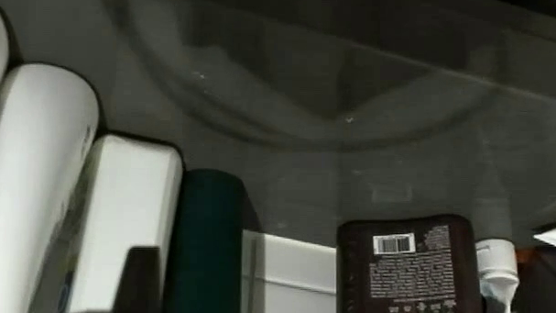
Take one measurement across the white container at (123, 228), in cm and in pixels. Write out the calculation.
True size ≈ 4.5 cm
Edge pixels: (82, 223), (169, 238)
Size in the image = sqrt((169 - 82)^2 + (238 - 223)^2) = 88 px
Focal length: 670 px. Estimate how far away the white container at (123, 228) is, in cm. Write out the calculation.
Distance from the camera = focal length * true size / size in the image = 670 * 4.5 / 88 = 34.3 cm
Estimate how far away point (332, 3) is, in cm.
28.5
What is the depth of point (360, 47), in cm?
28.7
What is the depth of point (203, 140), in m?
0.361
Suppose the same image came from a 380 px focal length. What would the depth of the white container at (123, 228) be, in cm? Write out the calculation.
Distance from the camera = focal length * true size / size in the image = 380 * 4.5 / 88 = 19.4 cm
